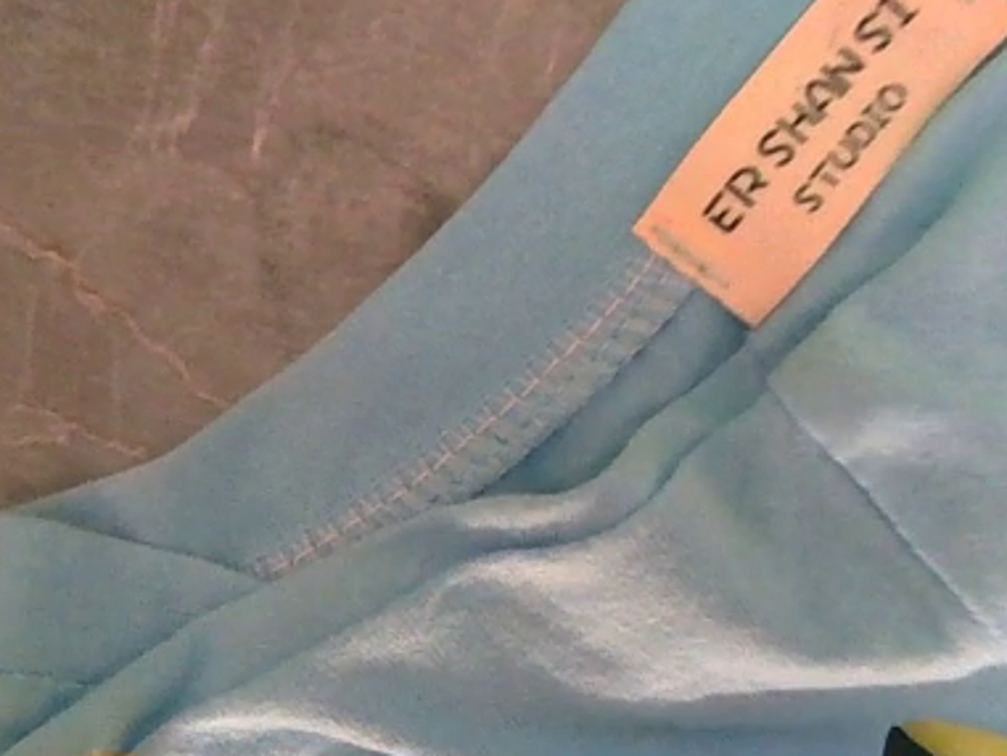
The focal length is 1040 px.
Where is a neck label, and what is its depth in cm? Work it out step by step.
Pixel: (828, 157)
Opposite edges: (798, 19), (922, 126)
Span in the image = √((922 − 798)² + (126 − 19)²) = 164 px
Actual span ≈ 1.7 cm
Depth = focal length × actual span / span in the image = 1040 × 1.7 / 164 = 10.8 cm
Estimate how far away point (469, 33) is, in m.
0.107
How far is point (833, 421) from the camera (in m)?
0.108
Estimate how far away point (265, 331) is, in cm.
11.2
